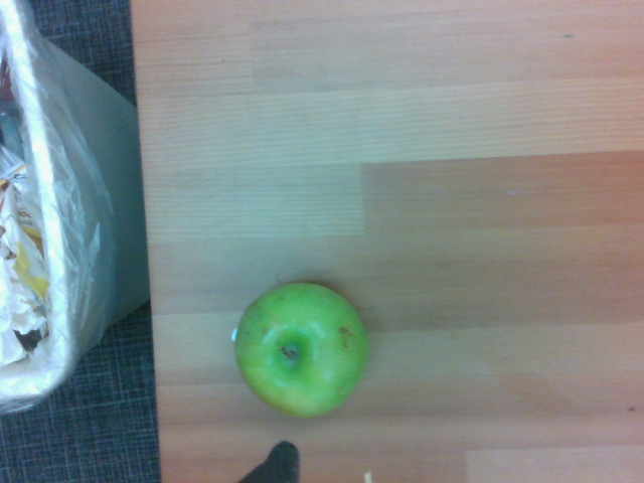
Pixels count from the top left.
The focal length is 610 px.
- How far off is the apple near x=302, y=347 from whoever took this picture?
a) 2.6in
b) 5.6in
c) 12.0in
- c
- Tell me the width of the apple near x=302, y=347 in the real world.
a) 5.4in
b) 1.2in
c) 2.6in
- c
